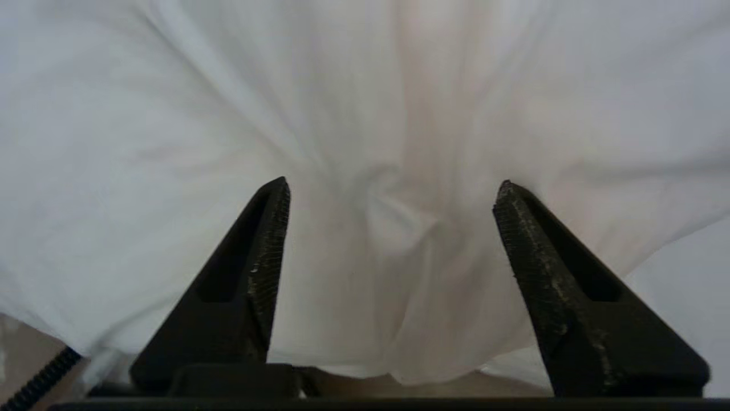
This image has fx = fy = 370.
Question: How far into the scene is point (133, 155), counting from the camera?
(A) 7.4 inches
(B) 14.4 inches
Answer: (A)

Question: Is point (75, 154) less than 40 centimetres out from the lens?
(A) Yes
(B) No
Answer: (A)

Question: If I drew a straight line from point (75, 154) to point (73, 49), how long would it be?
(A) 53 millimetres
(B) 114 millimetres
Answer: (A)

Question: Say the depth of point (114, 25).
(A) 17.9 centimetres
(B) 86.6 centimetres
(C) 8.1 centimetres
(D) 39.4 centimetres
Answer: (A)

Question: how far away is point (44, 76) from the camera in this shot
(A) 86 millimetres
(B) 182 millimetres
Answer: (B)

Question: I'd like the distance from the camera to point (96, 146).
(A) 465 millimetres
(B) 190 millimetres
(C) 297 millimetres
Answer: (B)

